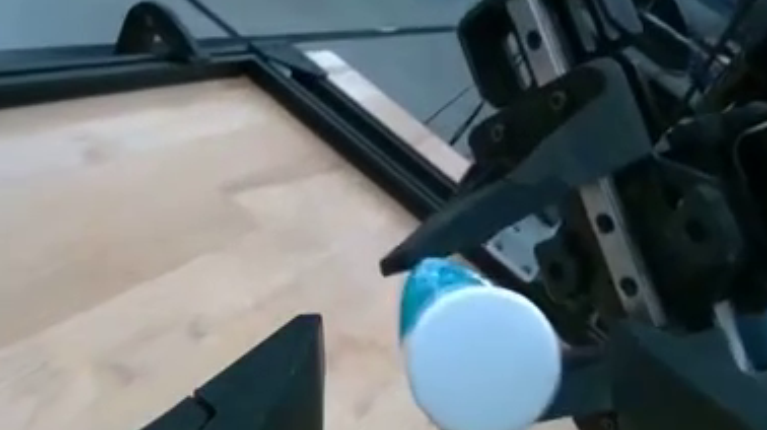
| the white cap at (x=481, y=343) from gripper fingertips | 0.009 metres |
